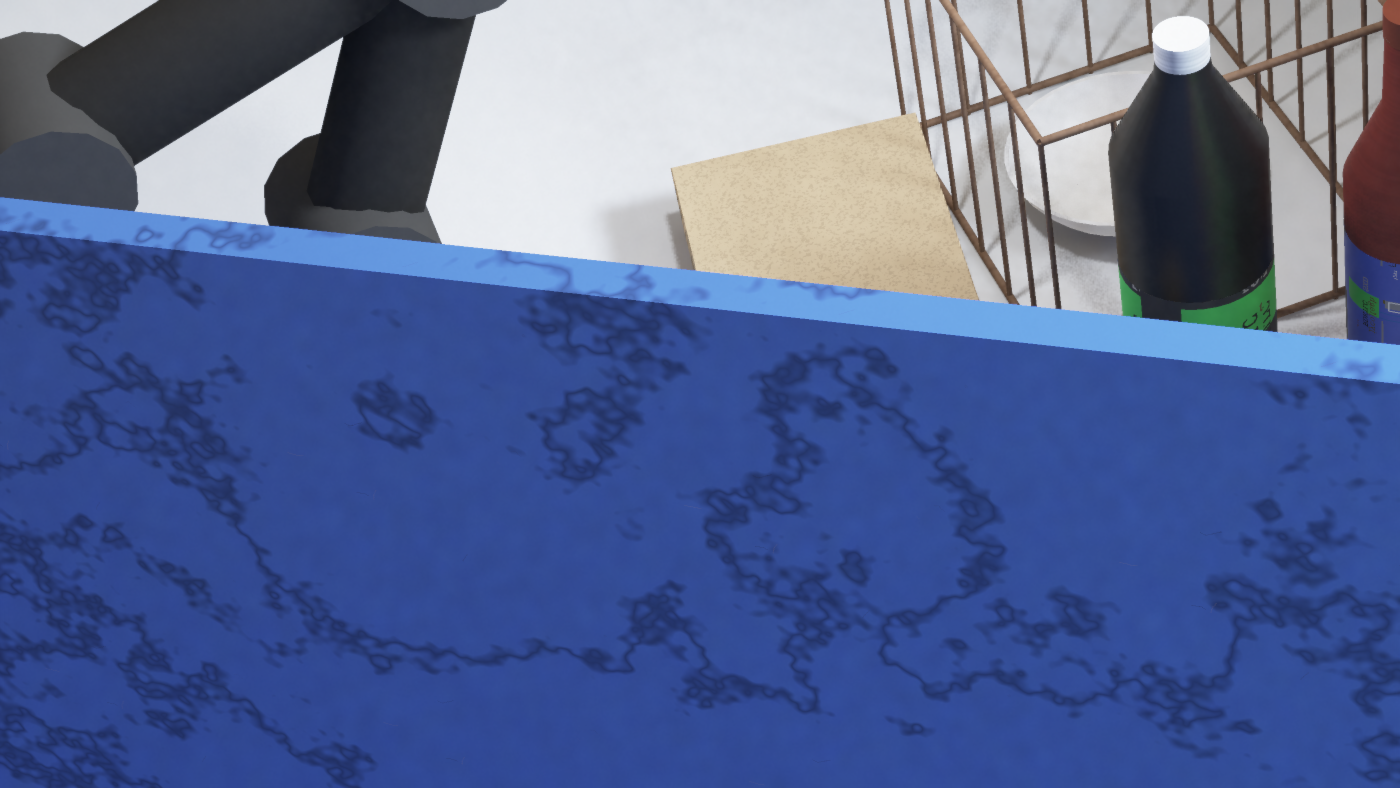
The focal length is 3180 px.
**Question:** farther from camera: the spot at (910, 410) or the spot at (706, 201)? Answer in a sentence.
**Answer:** The spot at (706, 201) is farther.

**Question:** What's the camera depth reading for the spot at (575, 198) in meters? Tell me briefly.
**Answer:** About 2.17 meters.

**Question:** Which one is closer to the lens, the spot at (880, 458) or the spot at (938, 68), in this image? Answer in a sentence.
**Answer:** The closer one is the spot at (880, 458).

